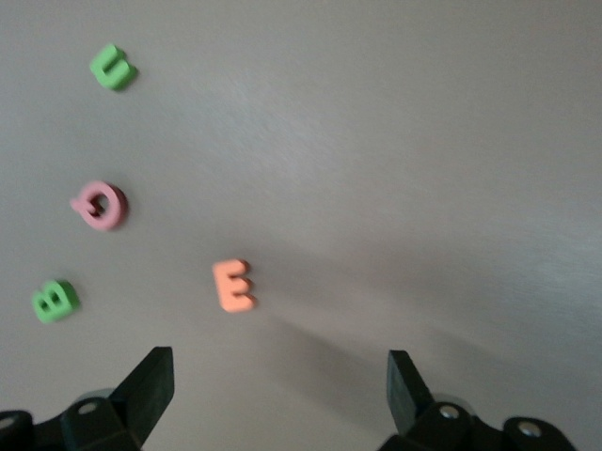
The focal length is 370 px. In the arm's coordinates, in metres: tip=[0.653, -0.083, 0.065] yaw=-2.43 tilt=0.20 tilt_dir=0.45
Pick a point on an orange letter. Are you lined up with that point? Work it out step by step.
Orange letter: pixel (232, 287)
Going straight down, the gripper lands at: (308, 322)
Offset right in the image ≈ -0.048 m
Offset up in the image ≈ 0.024 m
Image right, in the arm's axes = (cos(yaw), sin(yaw)) = (cos(-2.43), sin(-2.43)) = (-0.757, -0.653)
Image up, in the arm's axes = (-sin(yaw), cos(yaw)) = (0.653, -0.757)
Move = offset right × image right + offset up × image up = -0.048 × (-0.757, -0.653) + 0.024 × (0.653, -0.757) = (0.052, 0.013) m
Target = tip + move = (0.653, -0.083) + (0.052, 0.013) = (0.705, -0.070) m
Length of the move = √(0.052² + 0.013²) = 0.054 m
Lined up (within 0.02 m)? 0.054 ≥ 0.02, so no
